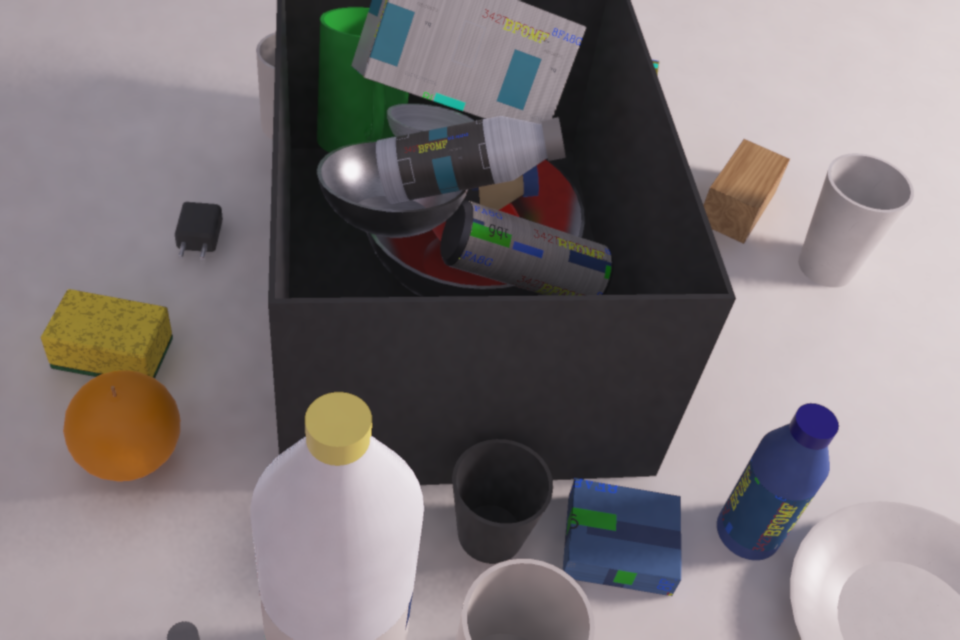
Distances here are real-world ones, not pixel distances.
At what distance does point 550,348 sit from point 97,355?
1.223ft

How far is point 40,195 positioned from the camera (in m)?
0.969

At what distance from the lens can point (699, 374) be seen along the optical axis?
0.736 meters

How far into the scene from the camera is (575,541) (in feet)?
2.503

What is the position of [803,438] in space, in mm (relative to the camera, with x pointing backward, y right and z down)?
(-698, 219, 80)

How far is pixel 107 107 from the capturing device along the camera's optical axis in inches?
41.68

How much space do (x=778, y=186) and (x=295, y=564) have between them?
76.4 cm

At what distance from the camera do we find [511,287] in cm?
85.2

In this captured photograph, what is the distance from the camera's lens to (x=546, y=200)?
3.182 ft

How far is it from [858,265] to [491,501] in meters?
0.438

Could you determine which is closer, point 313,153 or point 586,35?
point 586,35

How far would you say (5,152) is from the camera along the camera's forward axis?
1.001m

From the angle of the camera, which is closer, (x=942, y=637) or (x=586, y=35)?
(x=942, y=637)

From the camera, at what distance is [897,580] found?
79.9 centimetres

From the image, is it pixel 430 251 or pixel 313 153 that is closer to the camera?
pixel 430 251

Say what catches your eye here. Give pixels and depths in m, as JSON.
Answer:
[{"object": "bottle", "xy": [464, 156], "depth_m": 0.754}]

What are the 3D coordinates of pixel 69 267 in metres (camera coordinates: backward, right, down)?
(-0.916, -0.364, -0.047)

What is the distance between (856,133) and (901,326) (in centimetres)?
28.8
